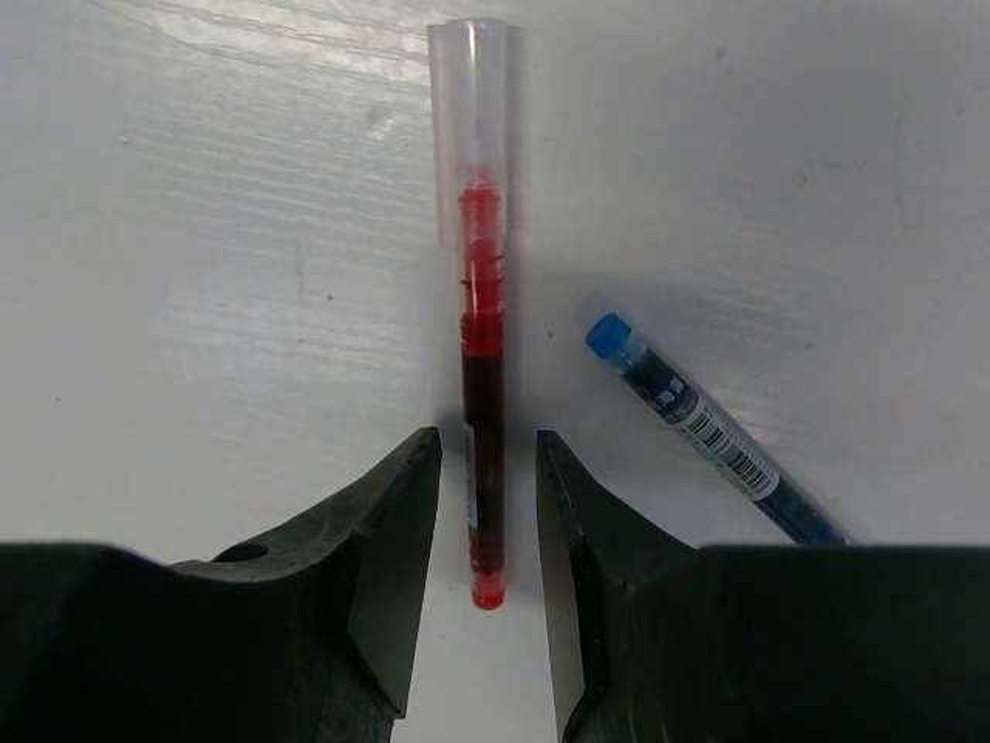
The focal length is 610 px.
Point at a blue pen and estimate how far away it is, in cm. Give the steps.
Location: (716, 437)
Edge pixels: (702, 454), (733, 421)
Size in the image = sqrt((733 - 702)^2 + (454 - 421)^2) = 45 px
Actual size: about 1.0 cm
Depth = focal length * actual size / size in the image = 610 * 1.0 / 45 = 13.6 cm
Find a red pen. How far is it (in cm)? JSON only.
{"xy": [469, 50], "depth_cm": 11.5}
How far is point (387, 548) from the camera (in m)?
0.10
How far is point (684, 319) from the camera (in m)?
0.13
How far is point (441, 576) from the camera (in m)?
0.17
